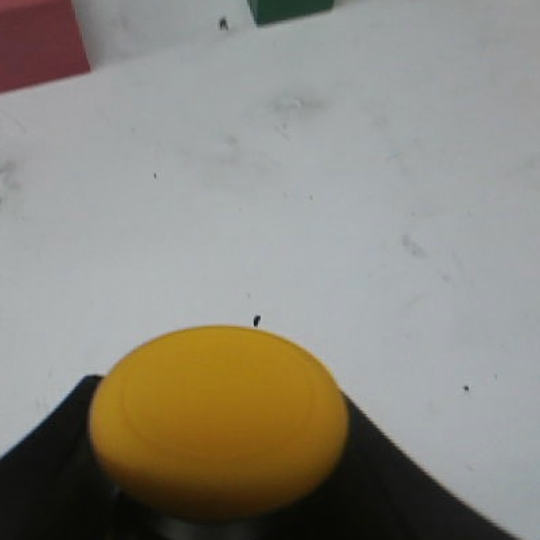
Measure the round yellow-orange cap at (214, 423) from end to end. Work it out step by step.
Actual span ≈ 3.8 cm
Edge pixels: (89, 423), (347, 423)
Apparent span = 347 − 89 = 258 px
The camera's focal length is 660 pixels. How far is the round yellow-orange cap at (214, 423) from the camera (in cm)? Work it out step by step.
Distance from the camera = focal length × actual span ÷ apparent span = 660 × 3.8 ÷ 258 = 9.7 cm
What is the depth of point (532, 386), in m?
0.32
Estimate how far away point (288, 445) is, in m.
0.09
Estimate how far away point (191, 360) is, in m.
0.10
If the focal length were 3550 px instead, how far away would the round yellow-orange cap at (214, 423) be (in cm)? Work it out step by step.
Distance from the camera = focal length × actual span ÷ apparent span = 3550 × 3.8 ÷ 258 = 52.3 cm
